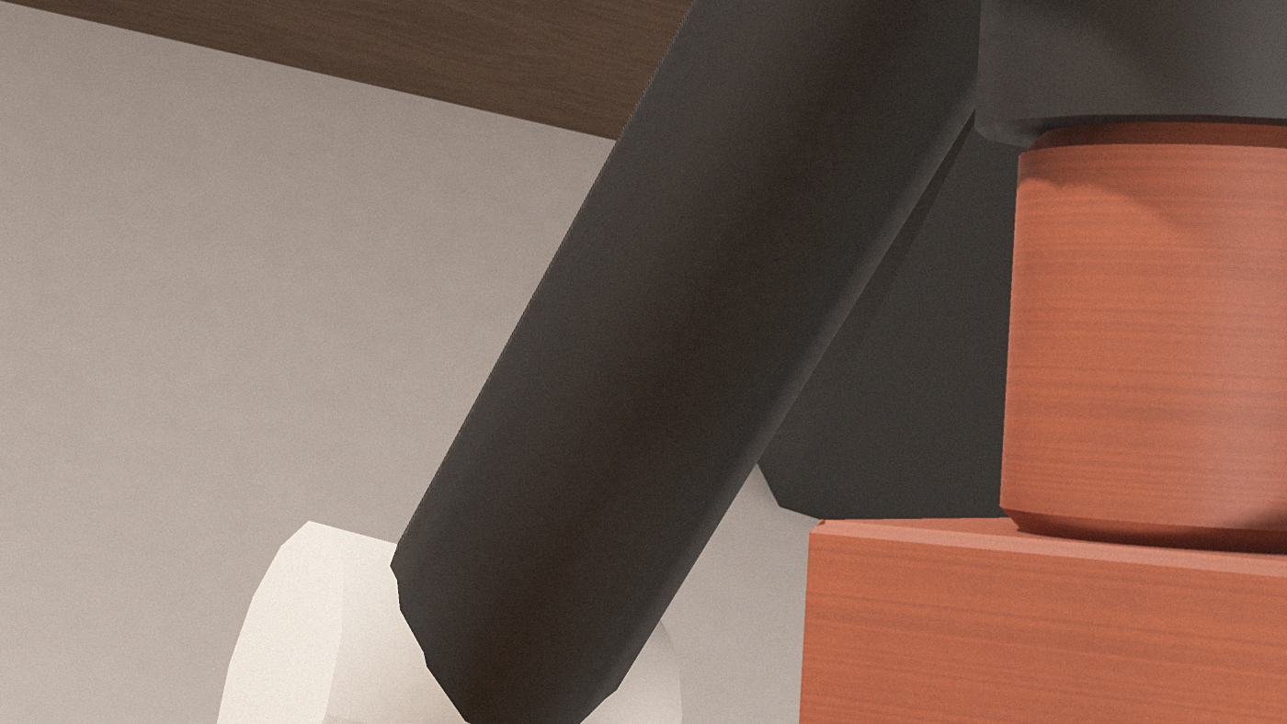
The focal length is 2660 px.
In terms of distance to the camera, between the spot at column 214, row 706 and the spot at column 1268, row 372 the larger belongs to the spot at column 214, row 706.
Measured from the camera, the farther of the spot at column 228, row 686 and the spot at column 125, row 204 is the spot at column 125, row 204.
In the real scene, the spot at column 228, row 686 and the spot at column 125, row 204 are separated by two hundred fifty-two centimetres, point to point.
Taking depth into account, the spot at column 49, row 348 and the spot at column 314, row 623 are two hundred thirteen centimetres apart.
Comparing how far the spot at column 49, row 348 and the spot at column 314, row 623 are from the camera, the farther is the spot at column 49, row 348.
